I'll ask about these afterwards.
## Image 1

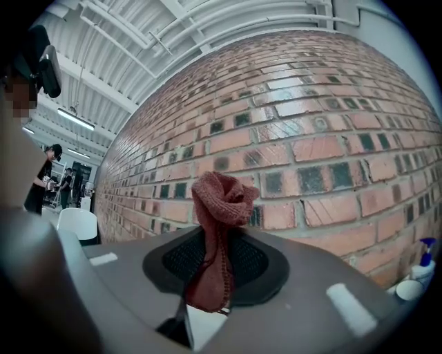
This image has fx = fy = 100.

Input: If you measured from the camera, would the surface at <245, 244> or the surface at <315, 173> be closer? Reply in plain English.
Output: Should be the surface at <245, 244>.
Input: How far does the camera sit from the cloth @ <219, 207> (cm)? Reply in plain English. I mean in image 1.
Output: I'd say 7.9 cm.
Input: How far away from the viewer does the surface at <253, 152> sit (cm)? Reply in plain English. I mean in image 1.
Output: It's 22.6 cm away.
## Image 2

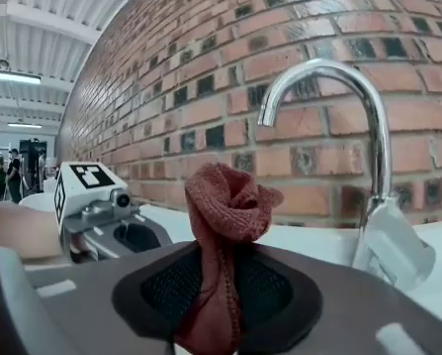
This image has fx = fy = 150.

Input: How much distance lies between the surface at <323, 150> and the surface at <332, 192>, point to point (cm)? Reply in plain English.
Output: Looks like 6.6 cm.
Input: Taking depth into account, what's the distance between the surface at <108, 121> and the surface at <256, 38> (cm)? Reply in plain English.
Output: 73.5 cm or so.
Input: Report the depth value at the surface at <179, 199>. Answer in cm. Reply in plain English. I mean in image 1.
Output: It's roughly 28.7 cm from the lens.
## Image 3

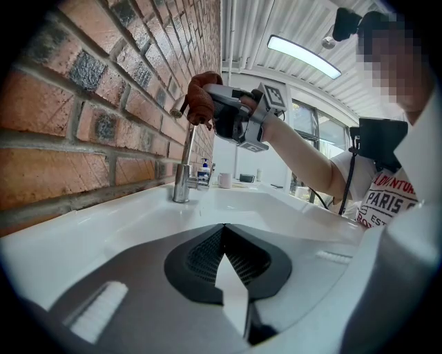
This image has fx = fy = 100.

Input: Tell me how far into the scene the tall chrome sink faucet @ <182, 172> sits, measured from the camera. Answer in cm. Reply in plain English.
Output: Maybe 25.5 cm.
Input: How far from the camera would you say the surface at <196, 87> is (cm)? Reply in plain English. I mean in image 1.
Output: Roughly 46.8 cm.
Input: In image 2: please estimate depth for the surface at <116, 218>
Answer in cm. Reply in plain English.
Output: The surface at <116, 218> sits about 16.2 cm away.
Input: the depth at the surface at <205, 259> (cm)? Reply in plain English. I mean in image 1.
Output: About 8.9 cm.
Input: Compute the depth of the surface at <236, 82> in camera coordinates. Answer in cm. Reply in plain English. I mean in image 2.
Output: That's 26.4 cm.
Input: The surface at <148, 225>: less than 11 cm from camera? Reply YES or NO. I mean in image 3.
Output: NO
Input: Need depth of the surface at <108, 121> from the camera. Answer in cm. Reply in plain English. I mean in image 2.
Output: Close to 60.7 cm.
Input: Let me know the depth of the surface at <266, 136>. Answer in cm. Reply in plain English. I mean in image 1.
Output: I'd say 22.2 cm.
